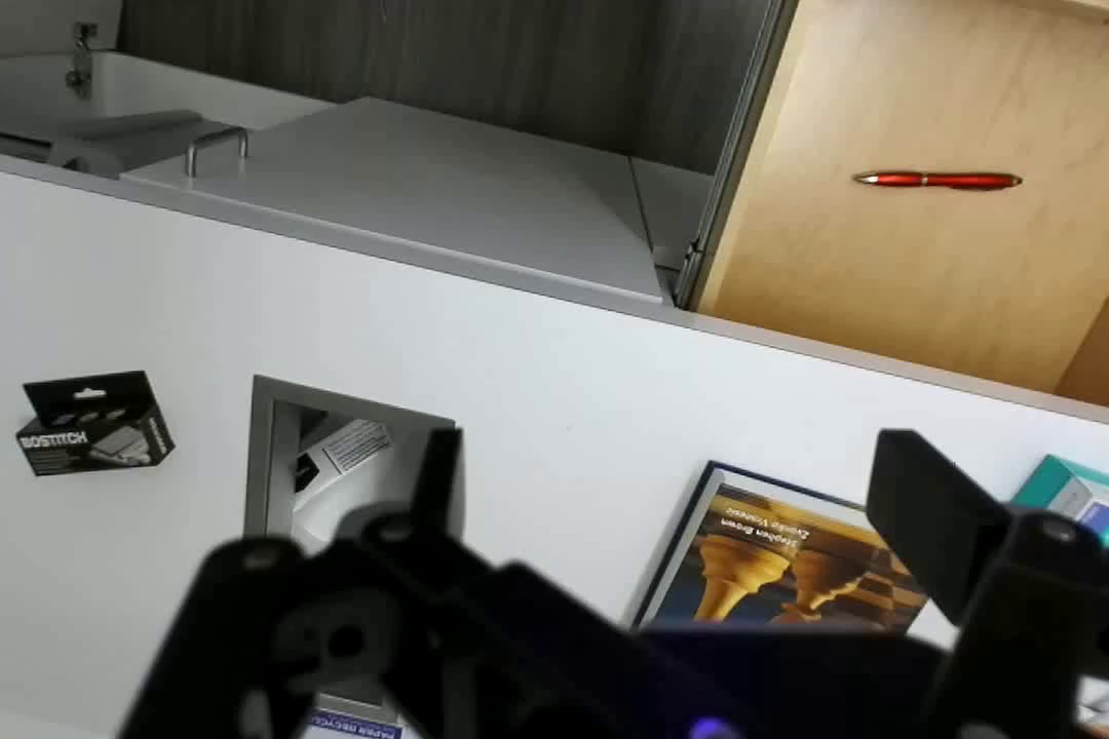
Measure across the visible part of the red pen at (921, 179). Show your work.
Real size: about 13.6 cm
Endpoints: (853, 178), (1021, 182)
Size in pixels = sqrt((1021 - 853)^2 + (182 - 178)^2) = 168 px
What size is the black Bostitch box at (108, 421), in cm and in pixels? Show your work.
Real size: about 10.9 cm
Endpoints: (20, 430), (162, 416)
Size in pixels = sqrt((162 - 20)^2 + (430 - 416)^2) = 143 px
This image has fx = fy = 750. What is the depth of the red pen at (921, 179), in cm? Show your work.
Depth = focal length * real size / size in pixels = 750 * 13.6 / 168 = 60.7 cm
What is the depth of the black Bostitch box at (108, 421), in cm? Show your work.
Depth = focal length * real size / size in pixels = 750 * 10.9 / 143 = 57.2 cm
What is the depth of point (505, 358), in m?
0.569
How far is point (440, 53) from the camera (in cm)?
131.0
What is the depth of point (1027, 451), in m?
0.567
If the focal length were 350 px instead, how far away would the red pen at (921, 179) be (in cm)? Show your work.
Depth = focal length * real size / size in pixels = 350 * 13.6 / 168 = 28.3 cm
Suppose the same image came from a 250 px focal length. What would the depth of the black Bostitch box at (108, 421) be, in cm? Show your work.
Depth = focal length * real size / size in pixels = 250 * 10.9 / 143 = 19.1 cm
